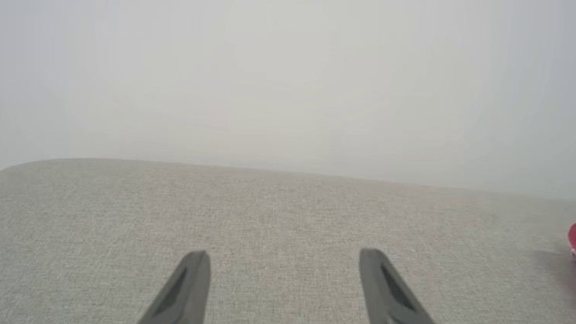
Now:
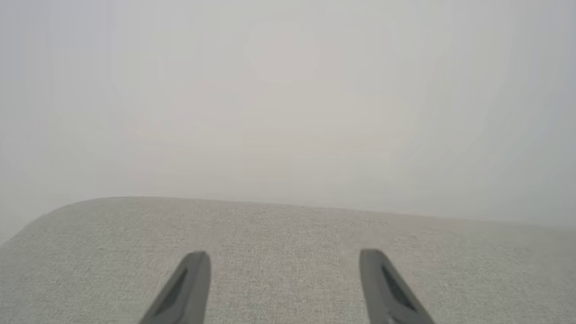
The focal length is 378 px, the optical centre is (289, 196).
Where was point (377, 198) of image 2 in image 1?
[346, 164]
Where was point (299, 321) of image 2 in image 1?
[261, 288]
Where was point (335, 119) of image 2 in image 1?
[304, 80]
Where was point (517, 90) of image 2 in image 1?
[489, 55]
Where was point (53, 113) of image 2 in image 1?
out of view
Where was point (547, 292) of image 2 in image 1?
[512, 257]
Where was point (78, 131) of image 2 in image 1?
[23, 86]
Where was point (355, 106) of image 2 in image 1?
[325, 67]
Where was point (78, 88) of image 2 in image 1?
[22, 39]
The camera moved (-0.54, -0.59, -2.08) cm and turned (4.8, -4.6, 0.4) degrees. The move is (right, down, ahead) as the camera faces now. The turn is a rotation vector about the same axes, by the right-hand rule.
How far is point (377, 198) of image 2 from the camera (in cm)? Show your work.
Match in image 1: (346, 164)
Lens distortion: small
Corrected for the turn = (346, 164) rotated by (-4.8, 4.6, -0.4) degrees = (377, 195)
Shift in y = 195 - 198 = -3 px, too small to triangulate
Estimated depth ≈ 71.4 cm
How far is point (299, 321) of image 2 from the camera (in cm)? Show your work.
Match in image 1: (261, 288)
Lens distortion: small
Corrected for the turn = (261, 288) rotated by (-4.8, 4.6, -0.4) degrees = (292, 322)
Shift in x = 292 - 299 = -7 px, too small to triangulate
Estimated depth ≈ 29.4 cm
